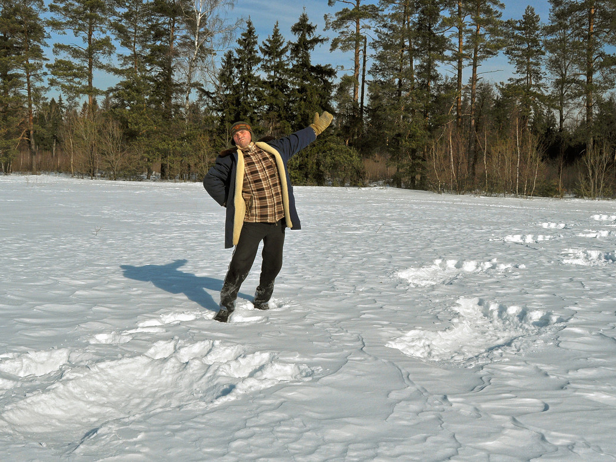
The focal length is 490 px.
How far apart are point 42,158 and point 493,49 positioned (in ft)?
138

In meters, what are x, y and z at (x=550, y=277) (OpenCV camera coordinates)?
(3.07, 0.58, 6.10)

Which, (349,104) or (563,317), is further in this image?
(349,104)

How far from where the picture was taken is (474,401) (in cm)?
280

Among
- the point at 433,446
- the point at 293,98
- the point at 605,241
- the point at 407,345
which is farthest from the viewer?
the point at 293,98

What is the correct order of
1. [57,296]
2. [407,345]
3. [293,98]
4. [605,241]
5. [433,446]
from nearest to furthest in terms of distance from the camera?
[433,446]
[407,345]
[57,296]
[605,241]
[293,98]

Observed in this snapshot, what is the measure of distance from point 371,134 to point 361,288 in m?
34.0

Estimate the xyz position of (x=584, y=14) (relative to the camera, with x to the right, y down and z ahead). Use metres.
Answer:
(17.47, -13.69, 30.50)

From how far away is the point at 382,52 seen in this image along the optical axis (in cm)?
3311

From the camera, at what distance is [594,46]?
29.4 metres

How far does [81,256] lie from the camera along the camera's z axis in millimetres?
7116

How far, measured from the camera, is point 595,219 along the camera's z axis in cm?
1354

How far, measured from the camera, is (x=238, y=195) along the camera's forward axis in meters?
4.20

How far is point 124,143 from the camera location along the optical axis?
36.1 metres

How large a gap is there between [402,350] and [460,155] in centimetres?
2551

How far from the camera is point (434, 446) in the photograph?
2.32 meters

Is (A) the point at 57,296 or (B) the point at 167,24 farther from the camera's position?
(B) the point at 167,24

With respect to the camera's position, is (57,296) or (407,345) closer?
(407,345)

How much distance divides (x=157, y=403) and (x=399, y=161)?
33.1 m

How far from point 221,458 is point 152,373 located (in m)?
1.16

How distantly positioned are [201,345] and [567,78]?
3420 cm

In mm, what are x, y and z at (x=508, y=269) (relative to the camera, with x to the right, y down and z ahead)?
(2724, 528, 6580)

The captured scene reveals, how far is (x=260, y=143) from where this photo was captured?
14.1ft
